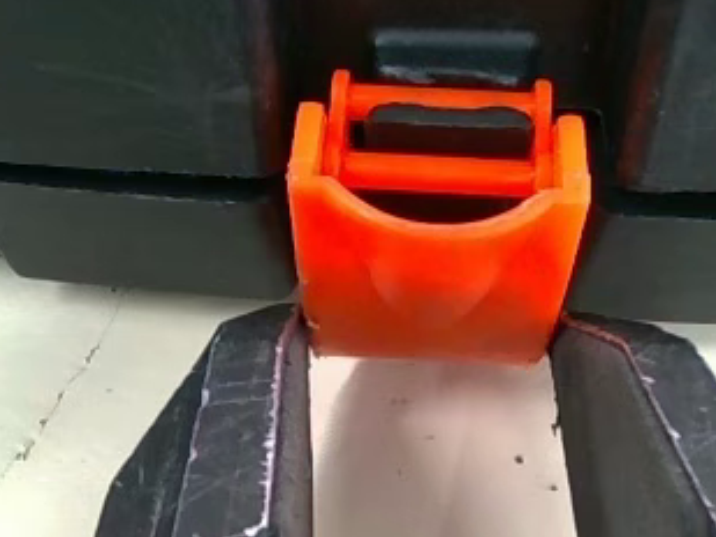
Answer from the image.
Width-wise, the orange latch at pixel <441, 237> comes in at 27 mm.
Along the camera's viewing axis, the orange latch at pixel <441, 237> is 83 mm out.
